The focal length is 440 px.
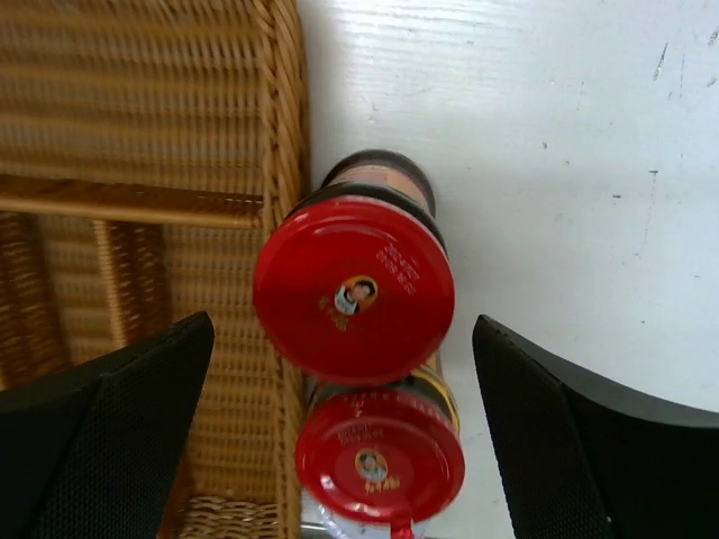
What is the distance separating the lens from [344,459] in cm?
16.3

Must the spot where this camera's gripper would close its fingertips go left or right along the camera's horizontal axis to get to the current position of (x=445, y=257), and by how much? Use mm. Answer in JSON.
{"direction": "right", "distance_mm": 33}

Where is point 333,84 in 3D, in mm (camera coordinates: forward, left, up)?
(238, 15, 104)

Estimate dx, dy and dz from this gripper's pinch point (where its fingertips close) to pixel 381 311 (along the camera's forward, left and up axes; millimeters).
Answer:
(-11, -13, 5)

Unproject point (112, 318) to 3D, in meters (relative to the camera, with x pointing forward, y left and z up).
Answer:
(0.242, 0.137, -0.023)

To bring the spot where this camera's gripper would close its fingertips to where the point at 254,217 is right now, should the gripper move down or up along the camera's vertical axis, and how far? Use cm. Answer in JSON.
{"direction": "up", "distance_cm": 4.5}

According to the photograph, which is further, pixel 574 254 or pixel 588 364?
pixel 588 364

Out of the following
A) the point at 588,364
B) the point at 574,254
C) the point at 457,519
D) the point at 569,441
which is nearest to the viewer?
the point at 569,441

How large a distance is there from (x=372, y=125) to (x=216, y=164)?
93mm

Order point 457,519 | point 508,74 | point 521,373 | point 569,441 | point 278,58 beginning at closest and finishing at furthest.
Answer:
1. point 569,441
2. point 521,373
3. point 278,58
4. point 508,74
5. point 457,519

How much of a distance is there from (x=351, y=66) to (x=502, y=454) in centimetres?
20.2

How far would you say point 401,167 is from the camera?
23.1 cm

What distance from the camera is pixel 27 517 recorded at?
7.1 centimetres

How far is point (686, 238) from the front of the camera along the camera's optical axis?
25.3 centimetres

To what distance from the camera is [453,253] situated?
270 mm

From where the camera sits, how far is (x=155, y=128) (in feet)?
0.819

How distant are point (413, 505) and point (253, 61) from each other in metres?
0.224

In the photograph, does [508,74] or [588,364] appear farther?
[588,364]

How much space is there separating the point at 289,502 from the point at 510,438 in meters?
0.218

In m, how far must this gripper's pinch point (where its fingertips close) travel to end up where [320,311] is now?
0.012

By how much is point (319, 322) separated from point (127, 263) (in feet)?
0.514

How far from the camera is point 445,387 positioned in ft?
0.602

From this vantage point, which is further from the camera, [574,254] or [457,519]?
[457,519]

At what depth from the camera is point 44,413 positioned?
0.234 ft

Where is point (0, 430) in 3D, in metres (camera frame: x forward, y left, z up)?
(0.063, 0.052, -0.022)

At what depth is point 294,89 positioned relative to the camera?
188mm

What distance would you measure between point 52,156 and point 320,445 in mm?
239
